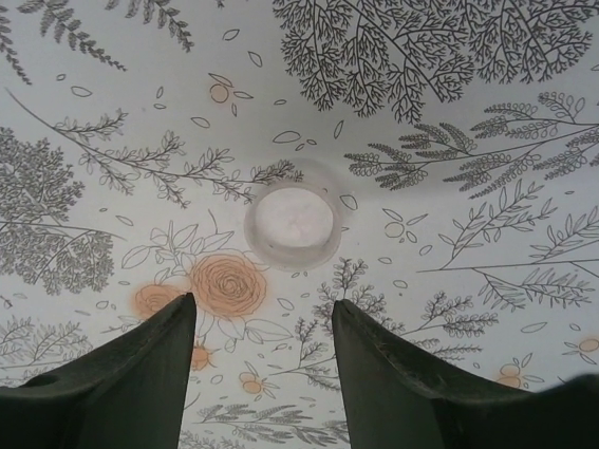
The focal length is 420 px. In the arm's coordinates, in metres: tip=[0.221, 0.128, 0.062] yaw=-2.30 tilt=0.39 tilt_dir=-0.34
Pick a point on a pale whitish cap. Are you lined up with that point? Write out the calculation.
Pale whitish cap: at (294, 225)
Spot straight below the gripper: (280, 245)
Offset right in the picture ≈ 0.006 m
Offset up in the picture ≈ 0.010 m
Picture right, in the arm's axes = (cos(yaw), sin(yaw)) = (cos(-2.30), sin(-2.30)) = (-0.666, -0.746)
Picture up, in the arm's axes = (-sin(yaw), cos(yaw)) = (0.746, -0.666)
Move = offset right * picture right + offset up * picture up = 0.006 * (-0.666, -0.746) + 0.010 * (0.746, -0.666) = (0.003, -0.011) m
Target = tip + move = (0.221, 0.128) + (0.003, -0.011) = (0.224, 0.117) m
Length of the move = sqrt(0.003^2 + (-0.011)^2) = 0.011 m
Lined up (within 0.02 m)? 0.011 < 0.02, so yes
